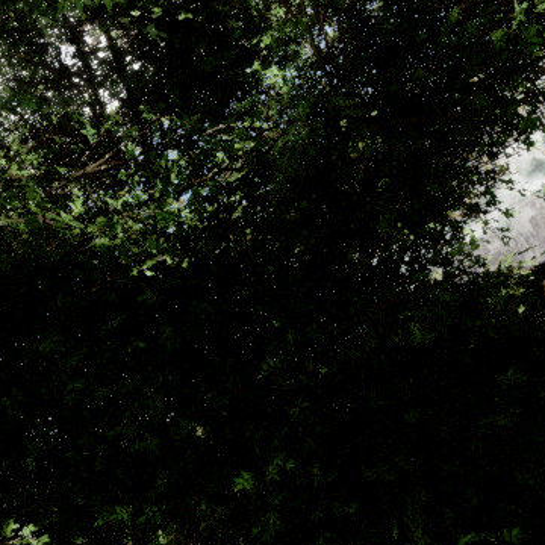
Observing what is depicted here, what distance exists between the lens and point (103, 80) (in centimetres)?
526

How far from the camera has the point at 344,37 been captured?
2368 millimetres

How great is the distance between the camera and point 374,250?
9.95 feet

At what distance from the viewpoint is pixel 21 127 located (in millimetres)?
5503

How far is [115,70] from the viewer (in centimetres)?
486

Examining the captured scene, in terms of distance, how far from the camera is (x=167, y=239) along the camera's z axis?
362 cm

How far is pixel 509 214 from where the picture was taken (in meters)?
4.41
